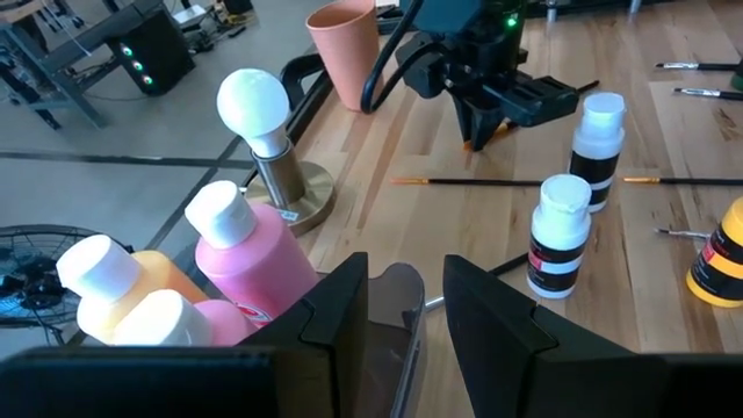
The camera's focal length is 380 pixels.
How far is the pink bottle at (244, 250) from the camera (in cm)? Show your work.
Physical span ≈ 4.7 cm
Edges: (212, 282), (280, 215)
Apparent span = √((280 − 212)² + (282 − 215)²) = 95 px
Depth = focal length × physical span / apparent span = 380 × 4.7 / 95 = 18.8 cm
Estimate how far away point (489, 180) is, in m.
0.369
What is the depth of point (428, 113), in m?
0.477
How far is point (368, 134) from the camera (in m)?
0.476
